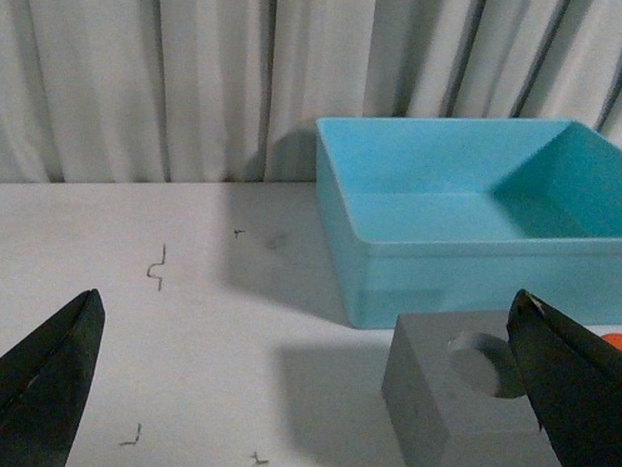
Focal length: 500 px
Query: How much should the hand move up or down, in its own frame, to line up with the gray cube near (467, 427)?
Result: Down by 173 millimetres.
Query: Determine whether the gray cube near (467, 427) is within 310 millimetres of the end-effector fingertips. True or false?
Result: True.
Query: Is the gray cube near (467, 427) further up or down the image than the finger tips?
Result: Down.
